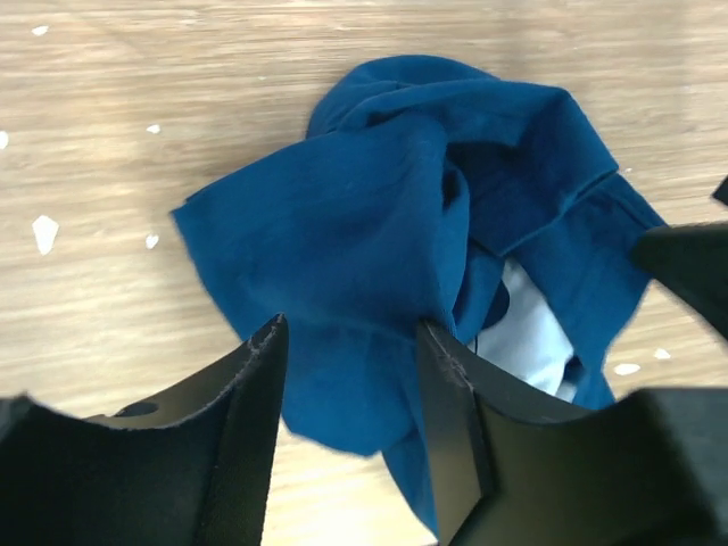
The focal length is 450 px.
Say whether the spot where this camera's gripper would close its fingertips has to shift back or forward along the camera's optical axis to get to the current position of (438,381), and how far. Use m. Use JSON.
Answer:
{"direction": "back", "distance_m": 0.039}

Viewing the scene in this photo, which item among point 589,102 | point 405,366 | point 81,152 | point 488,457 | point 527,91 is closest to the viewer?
point 488,457

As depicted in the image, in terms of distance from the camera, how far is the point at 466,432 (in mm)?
83

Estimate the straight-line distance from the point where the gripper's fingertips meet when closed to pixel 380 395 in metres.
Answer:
0.048

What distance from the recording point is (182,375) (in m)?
0.233

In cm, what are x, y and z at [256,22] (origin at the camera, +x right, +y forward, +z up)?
(-5.3, 21.4, 12.3)

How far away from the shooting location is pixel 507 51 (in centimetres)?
24.3

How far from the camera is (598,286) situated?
17.3 cm

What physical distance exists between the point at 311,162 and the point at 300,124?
0.230 feet

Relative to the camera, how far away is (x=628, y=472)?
41 mm

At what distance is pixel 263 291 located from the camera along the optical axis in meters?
0.186

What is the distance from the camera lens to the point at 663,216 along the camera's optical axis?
28.1 cm

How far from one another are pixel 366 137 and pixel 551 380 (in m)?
0.118

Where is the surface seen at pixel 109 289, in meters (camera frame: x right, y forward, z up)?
(-0.126, 0.219, -0.007)

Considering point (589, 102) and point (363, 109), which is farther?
point (589, 102)

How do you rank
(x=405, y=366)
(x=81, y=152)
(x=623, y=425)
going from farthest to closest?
(x=81, y=152) > (x=405, y=366) > (x=623, y=425)

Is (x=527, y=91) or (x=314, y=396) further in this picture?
(x=314, y=396)

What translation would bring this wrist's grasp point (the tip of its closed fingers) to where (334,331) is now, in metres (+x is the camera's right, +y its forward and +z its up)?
(-0.009, 0.031, -0.004)

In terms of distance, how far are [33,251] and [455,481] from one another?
8.58 inches

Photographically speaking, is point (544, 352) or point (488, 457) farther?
point (544, 352)

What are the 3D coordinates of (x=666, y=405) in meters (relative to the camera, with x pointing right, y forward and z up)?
(0.024, 0.036, -0.011)

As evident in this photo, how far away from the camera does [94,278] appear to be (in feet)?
0.711

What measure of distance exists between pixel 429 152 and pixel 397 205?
2.1cm

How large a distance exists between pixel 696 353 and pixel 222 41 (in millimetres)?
352

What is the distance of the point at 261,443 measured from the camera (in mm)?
105

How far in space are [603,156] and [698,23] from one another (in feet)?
0.691

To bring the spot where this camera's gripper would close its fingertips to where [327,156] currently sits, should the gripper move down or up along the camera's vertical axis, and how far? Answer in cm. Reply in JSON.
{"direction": "up", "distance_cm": 6.2}
